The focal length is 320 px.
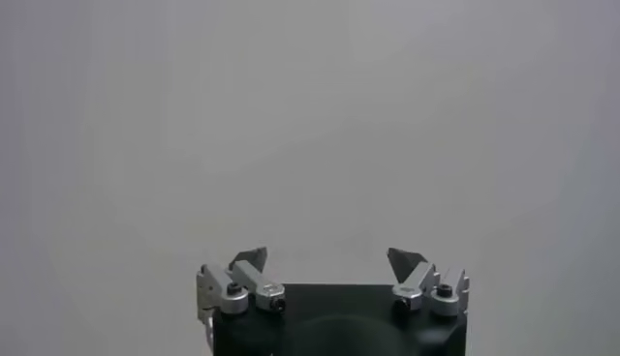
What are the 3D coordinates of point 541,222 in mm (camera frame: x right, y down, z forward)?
(334, 64, 463)

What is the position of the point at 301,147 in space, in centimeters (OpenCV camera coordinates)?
(-1.7, -4.6, 45.8)

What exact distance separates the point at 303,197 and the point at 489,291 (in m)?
0.306

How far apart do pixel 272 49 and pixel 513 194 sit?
1.355 feet

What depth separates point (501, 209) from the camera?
0.477 m

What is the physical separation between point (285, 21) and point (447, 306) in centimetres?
40.8

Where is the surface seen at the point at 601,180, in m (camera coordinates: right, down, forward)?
(0.415, 0.001, 0.454)

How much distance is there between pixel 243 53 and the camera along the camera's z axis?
43.3cm

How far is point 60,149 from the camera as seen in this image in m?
0.436

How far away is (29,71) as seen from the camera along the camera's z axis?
0.420m

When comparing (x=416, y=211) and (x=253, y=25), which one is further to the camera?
(x=416, y=211)

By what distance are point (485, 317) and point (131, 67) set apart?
1.999 ft

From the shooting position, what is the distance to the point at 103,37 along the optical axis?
0.420 metres

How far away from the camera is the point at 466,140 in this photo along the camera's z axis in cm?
46.4

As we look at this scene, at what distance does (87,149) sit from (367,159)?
0.395 m

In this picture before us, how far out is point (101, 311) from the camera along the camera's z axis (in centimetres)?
47.0

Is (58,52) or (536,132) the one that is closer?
(58,52)

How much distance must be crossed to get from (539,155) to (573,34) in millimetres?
174

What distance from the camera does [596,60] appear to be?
1.482 feet

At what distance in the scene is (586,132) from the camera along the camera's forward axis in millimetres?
463
